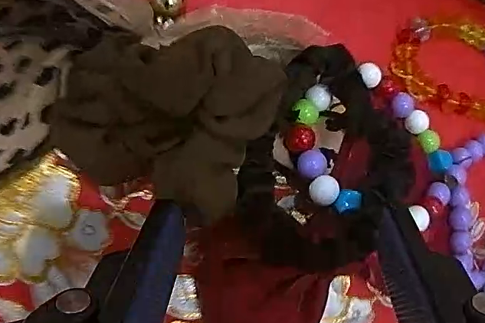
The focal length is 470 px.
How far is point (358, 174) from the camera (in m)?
0.15
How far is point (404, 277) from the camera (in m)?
0.09
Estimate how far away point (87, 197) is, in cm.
14.2
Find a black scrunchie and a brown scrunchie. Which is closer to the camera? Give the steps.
Black scrunchie: at (388, 180), depth: about 14.7 cm
Brown scrunchie: at (175, 114), depth: about 11.5 cm
Comparison: 11.5 < 14.7
Closer to the camera: brown scrunchie
